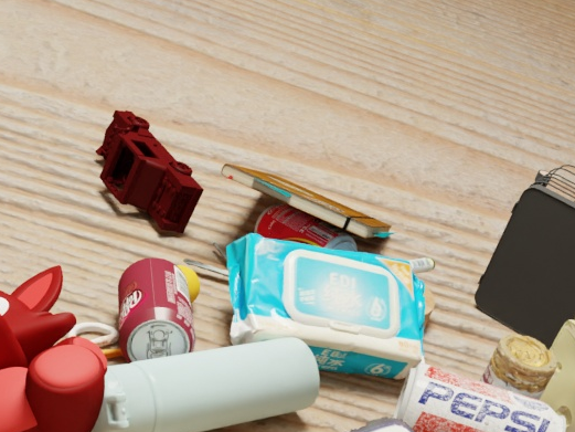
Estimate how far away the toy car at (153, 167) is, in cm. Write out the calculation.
Edge pixels: (105, 132), (188, 222)
True size ~ 13.2 cm
Apparent size = sqrt((188 - 105)**2 + (222 - 132)**2) = 122 px
Focal length ~ 1010 px
Depth = focal length * true size / apparent size = 1010 * 13.2 / 122 = 109.3 cm
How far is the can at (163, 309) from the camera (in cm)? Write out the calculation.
Edge pixels: (155, 257), (155, 358)
True size ~ 8.8 cm
Apparent size = 358 - 257 = 101 px
Depth = focal length * true size / apparent size = 1010 * 8.8 / 101 = 88.0 cm
